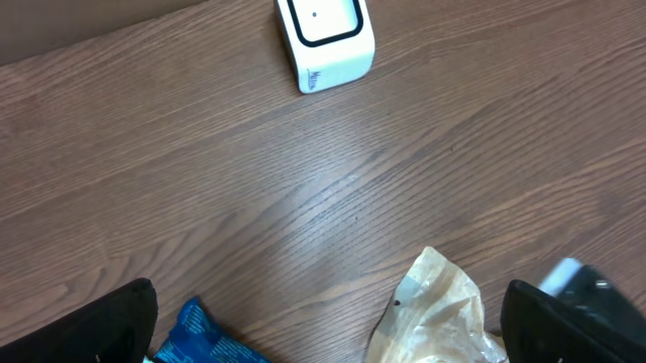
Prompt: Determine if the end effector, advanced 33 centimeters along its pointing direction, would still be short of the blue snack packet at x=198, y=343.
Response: nope

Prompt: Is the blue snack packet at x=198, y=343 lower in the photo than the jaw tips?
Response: Yep.

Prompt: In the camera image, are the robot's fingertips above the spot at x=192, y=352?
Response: Yep.

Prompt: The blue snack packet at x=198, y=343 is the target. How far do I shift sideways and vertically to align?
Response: 11.9 centimeters to the left and 19.9 centimeters down to line up with the blue snack packet at x=198, y=343.

